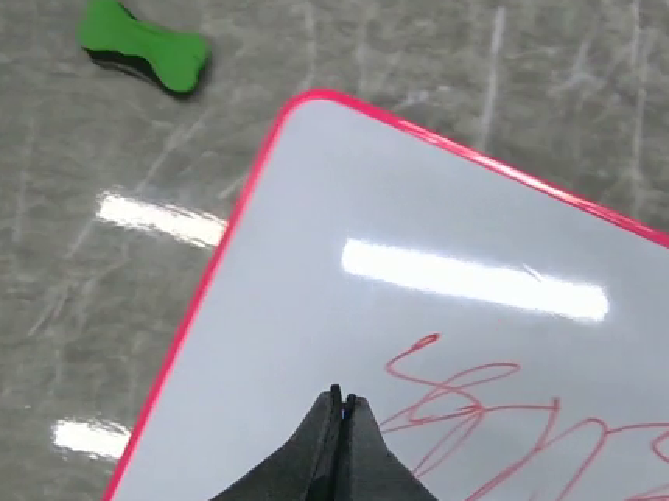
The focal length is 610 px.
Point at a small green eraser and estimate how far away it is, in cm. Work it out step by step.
Location: (167, 58)
Endpoints: (83, 20), (202, 73)
Size in the image = sqrt((202 - 83)**2 + (73 - 20)**2) = 130 px
True size ~ 7.9 cm
Depth = focal length * true size / size in the image = 610 * 7.9 / 130 = 37.1 cm
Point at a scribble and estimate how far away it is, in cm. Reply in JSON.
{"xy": [451, 405], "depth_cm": 30.2}
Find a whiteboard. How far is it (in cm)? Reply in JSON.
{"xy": [565, 366], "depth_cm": 27.8}
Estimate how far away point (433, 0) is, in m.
0.40
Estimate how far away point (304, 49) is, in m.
0.40
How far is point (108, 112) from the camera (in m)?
0.38
